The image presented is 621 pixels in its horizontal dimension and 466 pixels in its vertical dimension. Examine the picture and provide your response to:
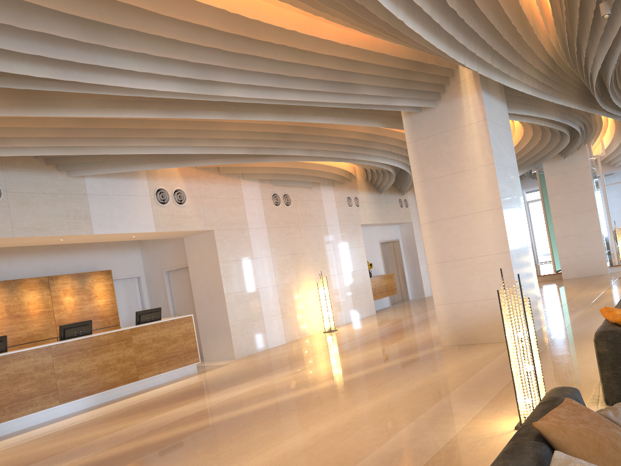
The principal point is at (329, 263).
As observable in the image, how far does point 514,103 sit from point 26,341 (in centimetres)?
940

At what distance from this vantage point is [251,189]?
11.7 metres

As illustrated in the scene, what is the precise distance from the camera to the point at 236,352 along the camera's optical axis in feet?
35.0

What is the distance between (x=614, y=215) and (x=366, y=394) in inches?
784

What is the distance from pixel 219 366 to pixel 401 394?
5268 millimetres

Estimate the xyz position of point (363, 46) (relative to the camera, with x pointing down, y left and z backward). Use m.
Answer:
(-2.56, -0.41, -6.34)

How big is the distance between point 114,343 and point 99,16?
17.8ft

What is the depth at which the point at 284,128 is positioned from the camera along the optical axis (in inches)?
345

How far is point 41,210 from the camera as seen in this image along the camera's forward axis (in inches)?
309

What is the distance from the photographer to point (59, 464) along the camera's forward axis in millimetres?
5186

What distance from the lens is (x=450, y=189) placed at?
7.87m

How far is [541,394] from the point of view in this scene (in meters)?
3.97

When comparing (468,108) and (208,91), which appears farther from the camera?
(468,108)

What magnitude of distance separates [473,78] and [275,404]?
16.9 feet

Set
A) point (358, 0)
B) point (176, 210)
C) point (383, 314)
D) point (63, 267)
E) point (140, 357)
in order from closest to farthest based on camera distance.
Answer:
point (358, 0) → point (140, 357) → point (176, 210) → point (63, 267) → point (383, 314)

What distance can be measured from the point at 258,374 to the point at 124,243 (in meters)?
5.35

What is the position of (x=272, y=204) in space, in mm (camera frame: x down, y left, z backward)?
(-1351, 1289, -12265)

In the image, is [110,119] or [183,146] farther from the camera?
[183,146]

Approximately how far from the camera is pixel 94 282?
10.8 m

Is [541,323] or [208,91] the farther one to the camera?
[541,323]

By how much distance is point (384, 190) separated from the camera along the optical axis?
1611cm

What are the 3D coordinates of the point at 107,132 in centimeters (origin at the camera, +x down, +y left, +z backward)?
(-176, 297, -718)

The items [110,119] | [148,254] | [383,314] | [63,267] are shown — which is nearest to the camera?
[110,119]
